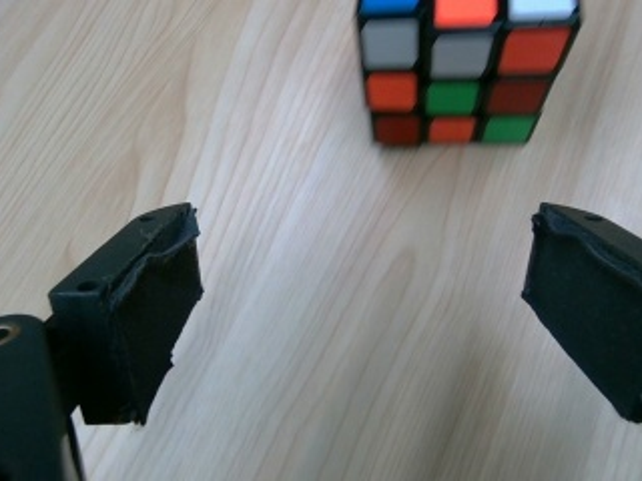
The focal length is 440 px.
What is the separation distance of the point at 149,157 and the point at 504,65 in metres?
0.145

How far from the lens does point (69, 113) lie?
213 millimetres

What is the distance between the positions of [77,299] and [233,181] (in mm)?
114

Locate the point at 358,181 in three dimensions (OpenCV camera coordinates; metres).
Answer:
(0.014, -0.022, 0.164)

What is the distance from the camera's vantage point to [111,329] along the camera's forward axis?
6.9 cm

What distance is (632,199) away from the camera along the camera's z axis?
0.454 ft

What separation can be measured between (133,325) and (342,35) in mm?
162

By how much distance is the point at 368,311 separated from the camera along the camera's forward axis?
0.482 feet

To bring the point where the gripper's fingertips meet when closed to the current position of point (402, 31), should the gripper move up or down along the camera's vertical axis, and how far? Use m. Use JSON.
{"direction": "up", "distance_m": 0.058}

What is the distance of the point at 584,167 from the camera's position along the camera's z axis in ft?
0.478

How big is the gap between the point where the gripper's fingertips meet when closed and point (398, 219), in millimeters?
47

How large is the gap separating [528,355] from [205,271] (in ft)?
0.378

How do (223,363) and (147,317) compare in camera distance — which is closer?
(147,317)

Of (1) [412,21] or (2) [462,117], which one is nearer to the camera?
(1) [412,21]

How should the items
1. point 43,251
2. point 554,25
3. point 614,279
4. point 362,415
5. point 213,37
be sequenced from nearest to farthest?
point 614,279, point 554,25, point 362,415, point 43,251, point 213,37

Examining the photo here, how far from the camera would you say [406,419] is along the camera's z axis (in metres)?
0.133

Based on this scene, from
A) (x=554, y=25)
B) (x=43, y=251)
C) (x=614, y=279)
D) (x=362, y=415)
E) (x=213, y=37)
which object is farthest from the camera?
(x=213, y=37)

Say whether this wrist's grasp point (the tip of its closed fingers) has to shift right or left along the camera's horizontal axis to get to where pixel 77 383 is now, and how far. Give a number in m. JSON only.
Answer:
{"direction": "left", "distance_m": 0.052}

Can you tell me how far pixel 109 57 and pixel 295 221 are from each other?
0.462ft

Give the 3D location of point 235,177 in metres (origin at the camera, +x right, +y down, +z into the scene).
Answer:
(-0.034, -0.026, 0.177)

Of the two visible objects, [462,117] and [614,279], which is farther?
[462,117]

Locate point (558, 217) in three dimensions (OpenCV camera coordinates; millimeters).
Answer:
(45, -4, 81)

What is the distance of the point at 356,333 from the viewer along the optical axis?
145mm

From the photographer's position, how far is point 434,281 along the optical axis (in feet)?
0.475

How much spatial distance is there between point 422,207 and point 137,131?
0.132 m

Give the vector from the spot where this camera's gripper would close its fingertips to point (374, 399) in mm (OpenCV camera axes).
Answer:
(4, 48, 26)

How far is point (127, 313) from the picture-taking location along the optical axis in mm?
74
